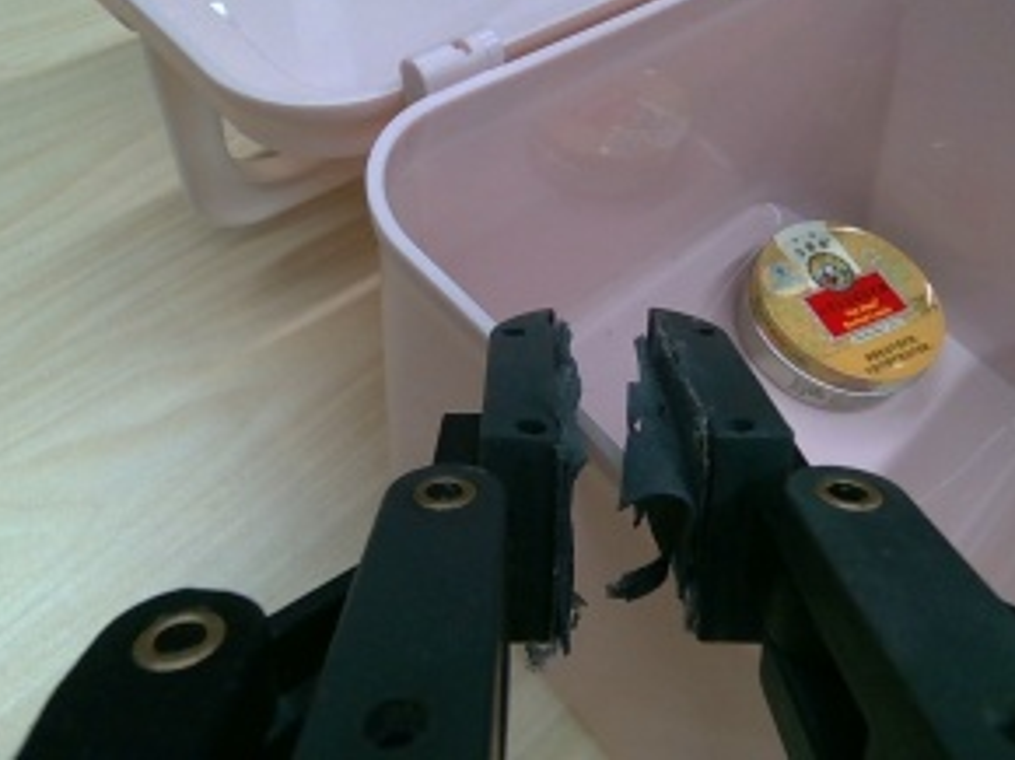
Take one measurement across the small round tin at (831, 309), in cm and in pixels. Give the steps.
Real span ≈ 6.7 cm
Endpoints: (766, 245), (905, 383)
Span in pixels = √((905 − 766)² + (383 − 245)²) = 196 px
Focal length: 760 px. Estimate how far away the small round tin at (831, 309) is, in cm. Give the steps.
Distance = focal length × real span ÷ span in pixels = 760 × 6.7 ÷ 196 = 26.0 cm
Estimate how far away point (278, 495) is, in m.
0.223
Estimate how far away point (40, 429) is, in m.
0.223
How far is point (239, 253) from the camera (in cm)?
26.8
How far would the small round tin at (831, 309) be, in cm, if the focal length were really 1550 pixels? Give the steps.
Distance = focal length × real span ÷ span in pixels = 1550 × 6.7 ÷ 196 = 53.0 cm
